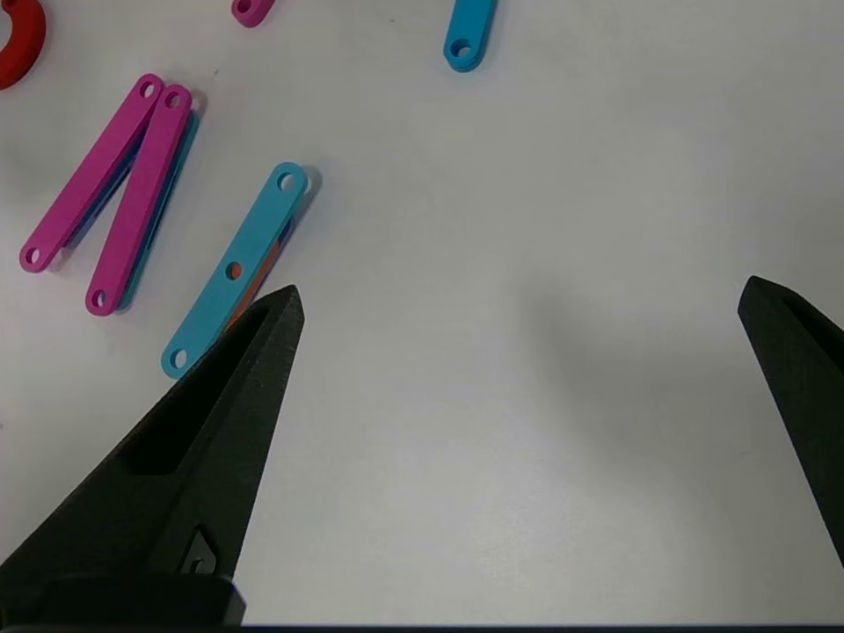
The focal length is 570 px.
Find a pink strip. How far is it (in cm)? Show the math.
Location: (76, 199)
Edges: (26, 270), (159, 79)
Span in pixels = √((159 − 26)² + (270 − 79)²) = 233 px
Real span ≈ 12.9 cm
Depth = focal length × real span ÷ span in pixels = 570 × 12.9 ÷ 233 = 31.6 cm
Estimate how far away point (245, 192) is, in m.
0.294
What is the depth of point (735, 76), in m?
0.238
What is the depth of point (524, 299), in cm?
24.5
